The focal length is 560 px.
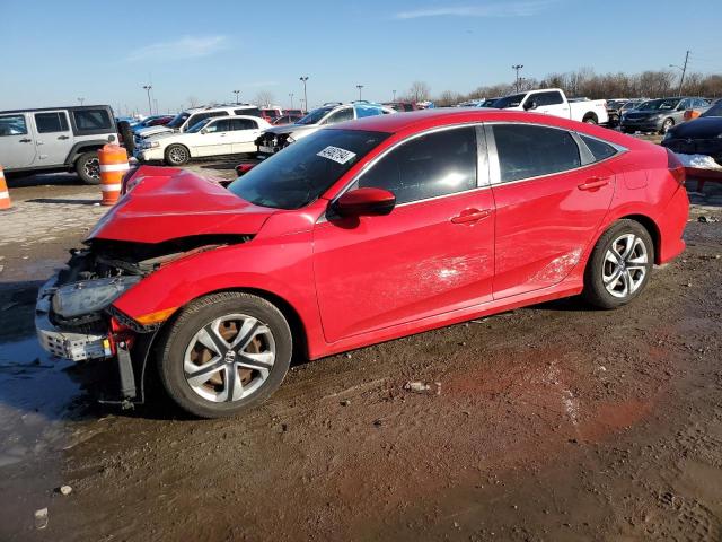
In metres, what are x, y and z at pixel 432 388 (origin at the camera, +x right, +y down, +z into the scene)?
(0.46, 0.76, 3.59)

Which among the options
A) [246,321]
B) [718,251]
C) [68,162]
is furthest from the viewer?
[68,162]

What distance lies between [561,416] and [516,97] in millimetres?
20484

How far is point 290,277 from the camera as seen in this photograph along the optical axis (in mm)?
3293

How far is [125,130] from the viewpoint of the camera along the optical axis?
14711mm

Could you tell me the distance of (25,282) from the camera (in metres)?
6.07

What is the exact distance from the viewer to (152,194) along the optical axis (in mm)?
3703

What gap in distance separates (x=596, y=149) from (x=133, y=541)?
411 cm

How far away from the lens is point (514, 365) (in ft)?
12.7

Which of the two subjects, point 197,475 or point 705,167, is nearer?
point 197,475

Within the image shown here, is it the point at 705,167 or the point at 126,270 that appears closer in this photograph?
the point at 126,270

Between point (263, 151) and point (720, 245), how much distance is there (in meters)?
13.9

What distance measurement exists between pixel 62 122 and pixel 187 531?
1432cm

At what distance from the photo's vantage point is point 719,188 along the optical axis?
1022 cm

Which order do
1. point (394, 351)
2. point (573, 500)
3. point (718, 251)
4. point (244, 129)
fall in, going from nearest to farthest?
1. point (573, 500)
2. point (394, 351)
3. point (718, 251)
4. point (244, 129)

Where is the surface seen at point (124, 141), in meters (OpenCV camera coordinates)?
(-6.40, -3.50, 15.11)

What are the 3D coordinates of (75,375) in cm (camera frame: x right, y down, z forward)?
(-202, 74, 394)

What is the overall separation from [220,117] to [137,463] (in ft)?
59.9

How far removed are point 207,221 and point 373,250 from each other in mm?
1016

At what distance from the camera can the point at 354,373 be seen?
12.6 feet

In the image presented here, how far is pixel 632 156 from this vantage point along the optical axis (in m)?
4.57

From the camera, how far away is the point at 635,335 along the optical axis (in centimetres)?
425

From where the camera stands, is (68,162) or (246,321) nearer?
(246,321)
